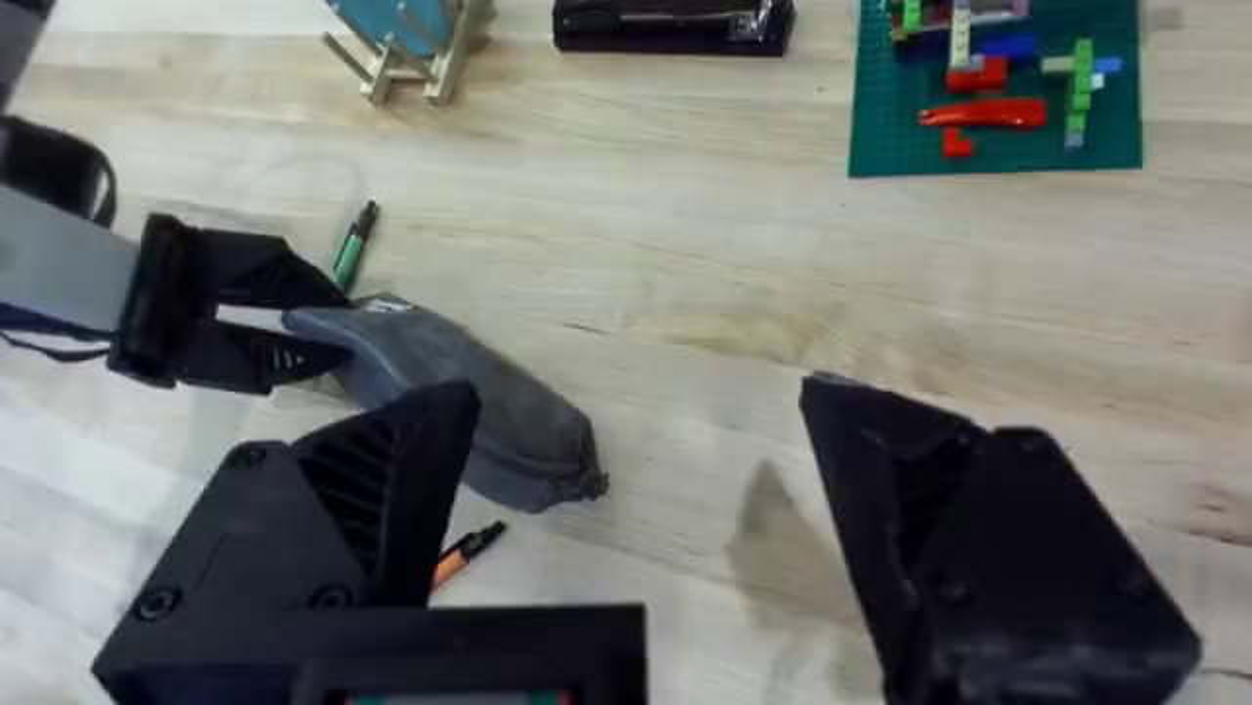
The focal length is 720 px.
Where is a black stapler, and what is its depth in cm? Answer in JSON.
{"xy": [728, 28], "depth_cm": 50.5}
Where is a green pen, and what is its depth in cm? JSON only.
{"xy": [358, 234], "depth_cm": 57.8}
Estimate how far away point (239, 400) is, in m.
0.583
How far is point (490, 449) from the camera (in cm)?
41.3
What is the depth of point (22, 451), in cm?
65.2
